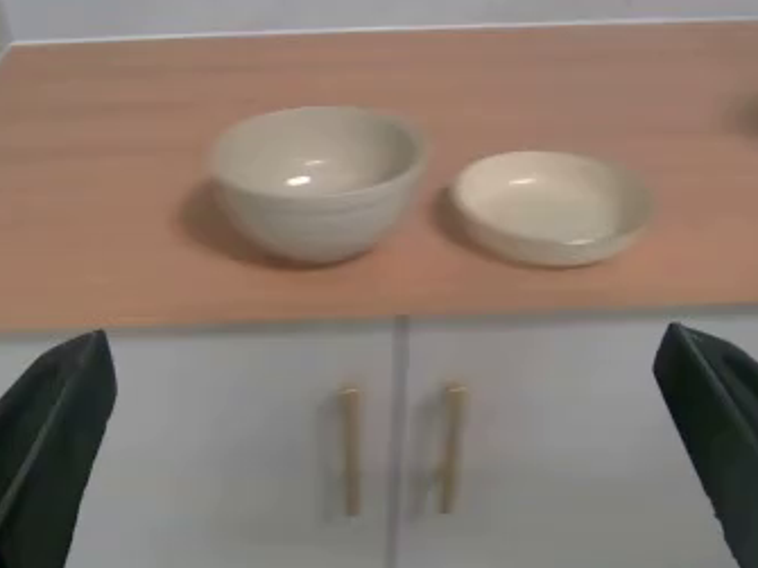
Q1. what is distance of the brass handle at (455, 392) to the camera
A1. 56.5cm.

Q2. Does the small bowl at (315, 164) measure wider than 30cm across?
A2. No.

Q3. what depth is the small bowl at (315, 164) at
A3. 56.7cm.

Q4. How much distance lies between the small bowl at (315, 164) and the brass handle at (455, 392), point to point?
A4. 20.6cm.

